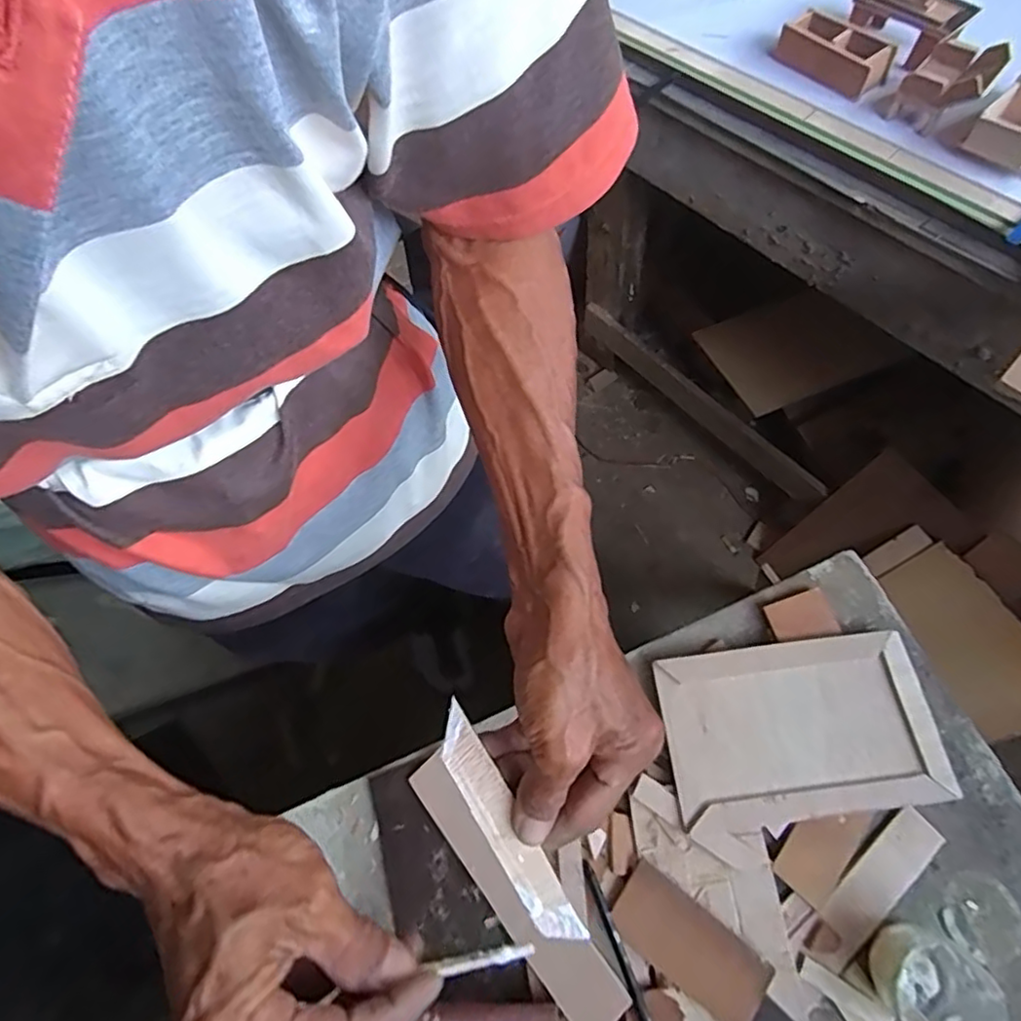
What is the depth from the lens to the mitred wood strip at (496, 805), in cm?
30.1
